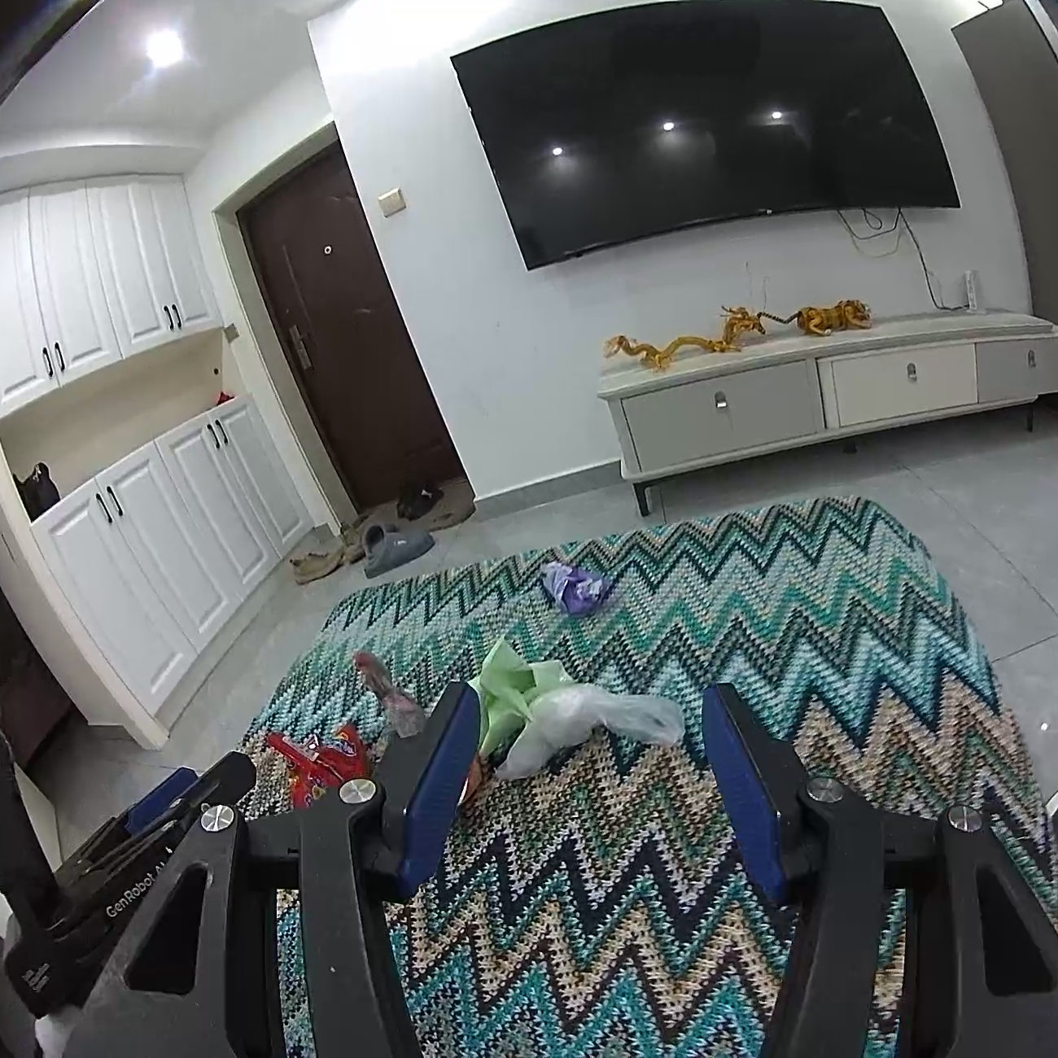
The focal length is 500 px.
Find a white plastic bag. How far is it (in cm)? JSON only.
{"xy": [565, 714], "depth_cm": 26.6}
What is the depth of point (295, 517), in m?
2.297
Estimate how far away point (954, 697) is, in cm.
21.1
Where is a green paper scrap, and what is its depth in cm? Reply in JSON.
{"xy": [506, 684], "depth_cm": 28.9}
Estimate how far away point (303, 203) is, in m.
1.689
